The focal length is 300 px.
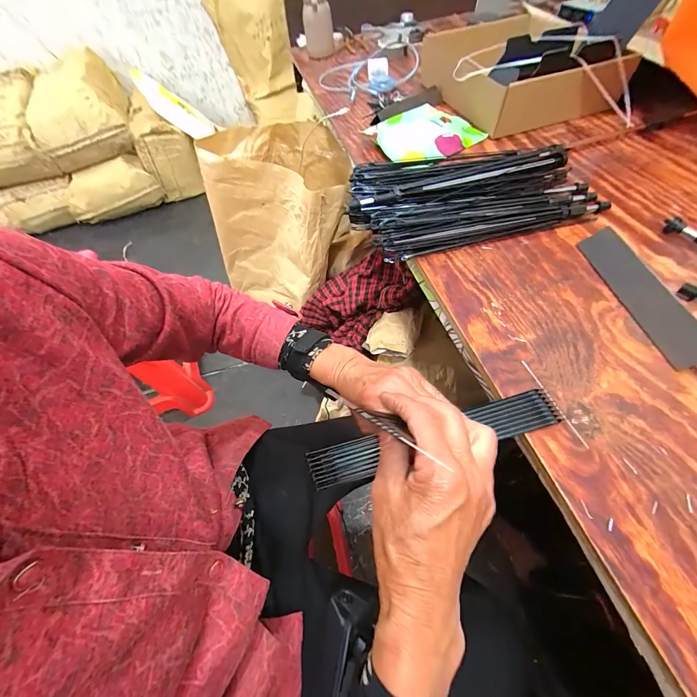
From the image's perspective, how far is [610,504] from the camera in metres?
0.252

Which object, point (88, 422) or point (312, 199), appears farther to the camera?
point (312, 199)

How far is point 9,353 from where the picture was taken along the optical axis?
0.185 m

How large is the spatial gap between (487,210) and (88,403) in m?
0.503

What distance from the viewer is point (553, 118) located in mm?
630

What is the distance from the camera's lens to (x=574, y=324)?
0.348 meters

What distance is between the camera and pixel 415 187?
442 millimetres

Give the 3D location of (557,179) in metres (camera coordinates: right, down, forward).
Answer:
(0.321, -0.260, 0.468)

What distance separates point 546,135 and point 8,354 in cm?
84.9

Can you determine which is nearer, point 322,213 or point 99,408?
point 99,408

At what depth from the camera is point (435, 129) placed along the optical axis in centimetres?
58.3

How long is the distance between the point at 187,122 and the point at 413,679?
108.61 inches

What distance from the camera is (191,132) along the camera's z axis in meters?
2.063

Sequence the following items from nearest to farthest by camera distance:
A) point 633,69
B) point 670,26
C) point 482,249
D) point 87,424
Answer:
point 87,424
point 482,249
point 670,26
point 633,69

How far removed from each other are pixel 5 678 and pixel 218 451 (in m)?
0.289

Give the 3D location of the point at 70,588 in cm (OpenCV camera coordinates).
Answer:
(-14.9, 12.8, 16.3)

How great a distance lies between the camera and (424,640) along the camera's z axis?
16.7 centimetres

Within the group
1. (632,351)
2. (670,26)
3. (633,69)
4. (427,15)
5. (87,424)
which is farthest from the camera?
(427,15)

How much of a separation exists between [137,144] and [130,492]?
2.488 m

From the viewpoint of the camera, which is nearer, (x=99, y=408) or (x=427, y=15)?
(x=99, y=408)

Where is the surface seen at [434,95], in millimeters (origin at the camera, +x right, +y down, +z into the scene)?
(190, -562, 676)

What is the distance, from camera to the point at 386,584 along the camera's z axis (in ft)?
0.599

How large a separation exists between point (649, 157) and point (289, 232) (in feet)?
2.350
